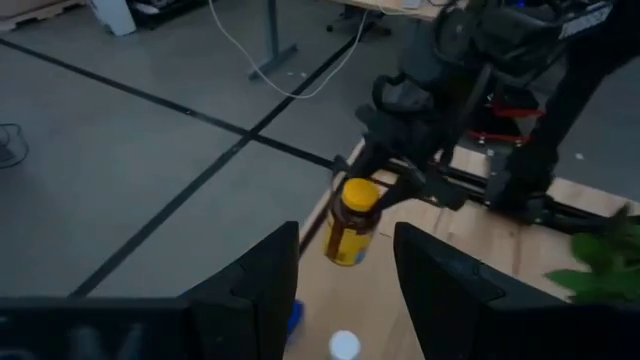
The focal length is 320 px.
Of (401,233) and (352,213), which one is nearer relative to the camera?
(401,233)

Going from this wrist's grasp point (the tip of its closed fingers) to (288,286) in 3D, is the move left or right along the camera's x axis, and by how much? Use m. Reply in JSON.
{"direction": "left", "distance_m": 0.019}

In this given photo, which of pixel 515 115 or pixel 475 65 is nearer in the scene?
pixel 475 65

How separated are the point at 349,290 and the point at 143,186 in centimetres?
174.0

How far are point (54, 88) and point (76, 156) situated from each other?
1001mm

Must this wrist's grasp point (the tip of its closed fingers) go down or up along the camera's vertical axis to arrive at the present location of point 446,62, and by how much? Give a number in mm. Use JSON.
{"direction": "up", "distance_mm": 133}

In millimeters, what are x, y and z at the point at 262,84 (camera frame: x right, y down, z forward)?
(-502, -829, 2721)

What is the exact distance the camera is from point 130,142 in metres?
2.17

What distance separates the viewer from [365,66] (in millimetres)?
2994

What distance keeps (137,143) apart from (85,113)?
61.2 cm

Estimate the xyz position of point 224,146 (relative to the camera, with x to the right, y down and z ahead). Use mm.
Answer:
(-653, -245, 2165)

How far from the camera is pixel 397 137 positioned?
379 millimetres

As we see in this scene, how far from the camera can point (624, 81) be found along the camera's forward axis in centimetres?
276.0

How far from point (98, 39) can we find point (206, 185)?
2.52 m

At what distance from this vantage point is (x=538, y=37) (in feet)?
1.05

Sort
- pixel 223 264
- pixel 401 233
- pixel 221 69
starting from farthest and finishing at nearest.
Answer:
pixel 221 69 → pixel 223 264 → pixel 401 233

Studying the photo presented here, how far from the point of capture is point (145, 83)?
8.821ft

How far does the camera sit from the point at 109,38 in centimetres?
325.3

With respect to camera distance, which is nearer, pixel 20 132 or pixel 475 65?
pixel 475 65

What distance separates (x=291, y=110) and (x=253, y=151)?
53.0 centimetres

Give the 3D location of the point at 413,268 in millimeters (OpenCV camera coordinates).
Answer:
(25, 24, 90)

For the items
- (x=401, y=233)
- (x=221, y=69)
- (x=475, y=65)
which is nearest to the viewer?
(x=401, y=233)

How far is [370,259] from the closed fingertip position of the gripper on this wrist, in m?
0.52

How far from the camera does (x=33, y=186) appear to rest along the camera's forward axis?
187.7 cm

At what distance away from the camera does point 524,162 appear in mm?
689

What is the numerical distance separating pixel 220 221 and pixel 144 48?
236.6 centimetres

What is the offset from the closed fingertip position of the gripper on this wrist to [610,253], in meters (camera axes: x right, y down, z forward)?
(0.222, 0.038, 0.149)
